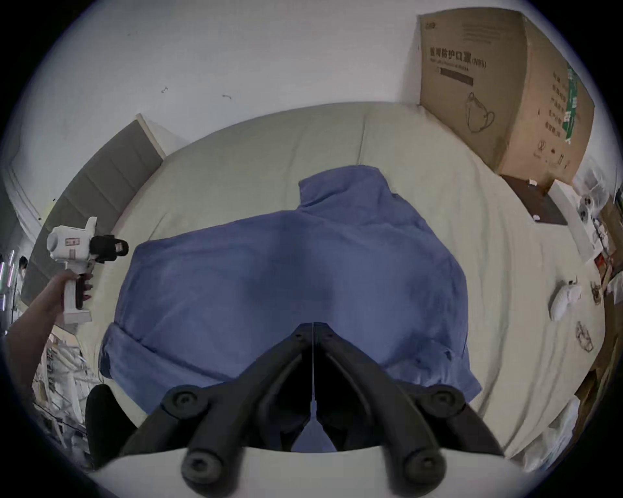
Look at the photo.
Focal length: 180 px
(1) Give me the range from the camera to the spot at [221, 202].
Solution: 36.4 centimetres
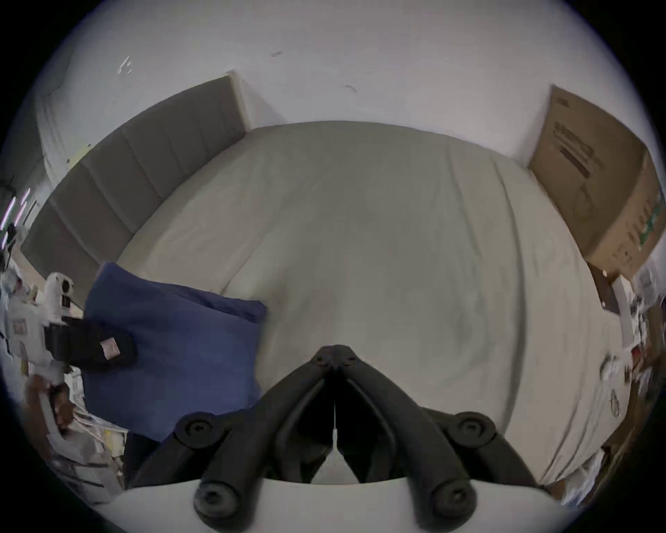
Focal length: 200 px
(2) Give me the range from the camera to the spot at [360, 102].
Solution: 67.3 centimetres
